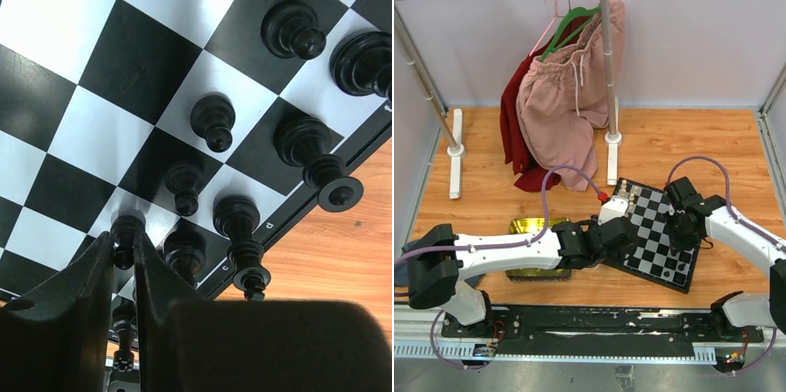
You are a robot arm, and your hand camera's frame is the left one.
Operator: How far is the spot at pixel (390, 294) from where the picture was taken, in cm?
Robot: About 22 cm
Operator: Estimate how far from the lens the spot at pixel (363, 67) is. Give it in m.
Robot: About 0.11 m
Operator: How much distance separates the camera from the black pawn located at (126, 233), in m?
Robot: About 0.15 m
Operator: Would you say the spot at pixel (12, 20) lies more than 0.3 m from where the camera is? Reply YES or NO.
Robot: NO
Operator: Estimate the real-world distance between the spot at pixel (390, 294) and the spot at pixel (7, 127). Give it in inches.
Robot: About 9 in
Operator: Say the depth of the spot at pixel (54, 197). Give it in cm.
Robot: About 15 cm
